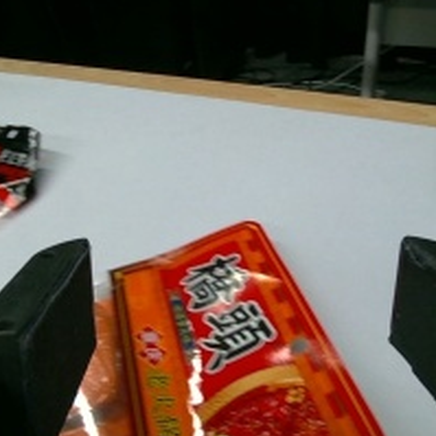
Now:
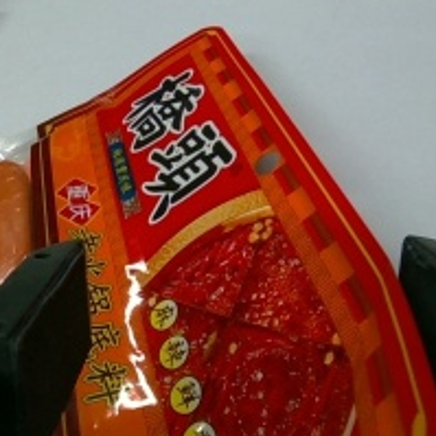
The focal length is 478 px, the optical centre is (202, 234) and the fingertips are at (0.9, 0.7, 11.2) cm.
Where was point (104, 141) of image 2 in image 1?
[166, 296]
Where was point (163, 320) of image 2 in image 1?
out of view
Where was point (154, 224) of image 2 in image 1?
[211, 374]
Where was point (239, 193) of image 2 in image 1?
[279, 364]
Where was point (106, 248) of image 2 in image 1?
[174, 387]
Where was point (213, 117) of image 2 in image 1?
[257, 298]
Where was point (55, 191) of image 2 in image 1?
[133, 334]
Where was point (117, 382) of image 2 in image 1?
out of view
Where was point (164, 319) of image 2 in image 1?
out of view
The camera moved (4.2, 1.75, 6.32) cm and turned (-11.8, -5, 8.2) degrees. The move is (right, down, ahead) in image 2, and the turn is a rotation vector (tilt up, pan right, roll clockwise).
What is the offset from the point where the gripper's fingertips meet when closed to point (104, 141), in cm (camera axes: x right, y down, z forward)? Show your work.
Same point in image 1: (166, 296)
Lens distortion: small
Corrected for the turn = (166, 296) rotated by (11.8, 5, -8.2) degrees = (210, 199)
Disparity in x = 210 - 104 = 106 px
Pixels from centre = 210 - 202 = 8 px
Depth = (focal length * move right - pixels from centre * move ahead) / disparity = (478 * 4.2 - 8 * 6.32) / 106 = (2007.6 - 50.56) / 106 = 1957.04 / 106 = 18.5 cm
Right of the camera = (x - centre x) * depth / focal length = (104 - 202) * 18.5 / 478 = -3.8 cm
Down from the camera = (y - centre y) * depth / focal length = (141 - 234) * 18.5 / 478 = -3.6 cm
From the fingertips = (right, down, depth) - fingertips = (-3.8, -3.6, 18.5) - (0.9, 0.7, 11.2) = (-4.7, -4.3, 7.3) cm
Between the fingers? no
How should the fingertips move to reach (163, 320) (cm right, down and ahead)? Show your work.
Same point in image 1: out of view, so can't triangulate
Depth by eye ≈ 12.4 cm
Right of the camera = (x - centre x) * depth / focal length = (163 - 202) * 12.4 / 478 = -1.0 cm
Down from the camera = (y - centre y) * depth / focal length = (320 - 234) * 12.4 / 478 = 2.2 cm
From the fingertips = (right, down, depth) - fingertips = (-1.0, 2.2, 12.4) - (0.9, 0.7, 11.2) = (-1.9, 1.5, 1.2) cm
Between the fingers? no
